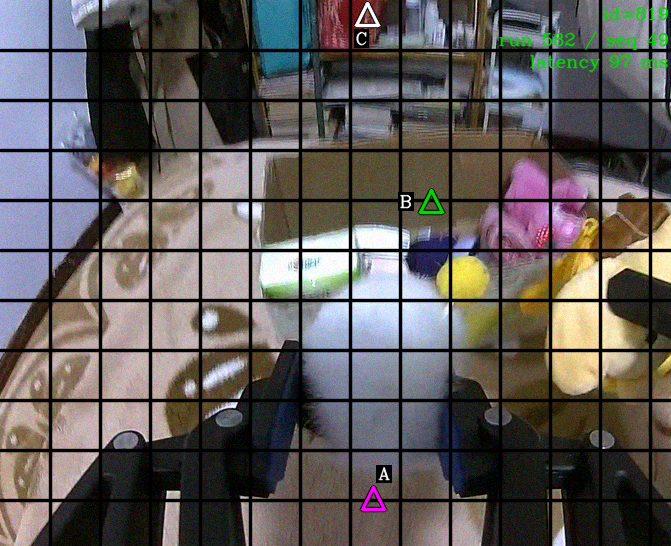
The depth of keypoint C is 80.2 cm.
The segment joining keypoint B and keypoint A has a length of 28.4 cm.
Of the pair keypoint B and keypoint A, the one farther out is keypoint B.
